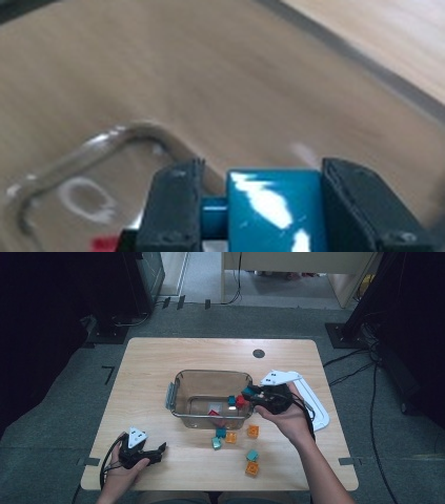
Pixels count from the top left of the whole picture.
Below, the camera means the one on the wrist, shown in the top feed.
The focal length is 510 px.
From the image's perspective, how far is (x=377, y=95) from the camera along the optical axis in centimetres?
19.6

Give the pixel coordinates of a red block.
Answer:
(102, 248)

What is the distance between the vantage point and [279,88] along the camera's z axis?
247 millimetres

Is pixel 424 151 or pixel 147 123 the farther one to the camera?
pixel 147 123

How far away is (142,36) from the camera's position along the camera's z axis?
12.44 inches

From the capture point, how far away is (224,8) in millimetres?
252

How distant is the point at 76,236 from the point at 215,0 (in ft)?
0.506

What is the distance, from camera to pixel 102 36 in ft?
1.016

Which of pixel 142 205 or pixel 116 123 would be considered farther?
pixel 116 123

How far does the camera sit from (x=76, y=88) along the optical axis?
32.0 centimetres

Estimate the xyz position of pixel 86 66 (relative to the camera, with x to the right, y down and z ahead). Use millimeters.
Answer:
(-83, -35, 316)

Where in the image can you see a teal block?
[276, 248]

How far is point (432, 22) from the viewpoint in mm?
431

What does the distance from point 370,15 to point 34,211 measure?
1.014ft

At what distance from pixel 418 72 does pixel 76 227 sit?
269 mm

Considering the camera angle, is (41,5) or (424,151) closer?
(424,151)

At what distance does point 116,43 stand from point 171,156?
0.078 meters

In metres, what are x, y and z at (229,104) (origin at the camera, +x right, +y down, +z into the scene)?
(0.004, -0.011, 0.288)

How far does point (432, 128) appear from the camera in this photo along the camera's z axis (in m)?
0.178
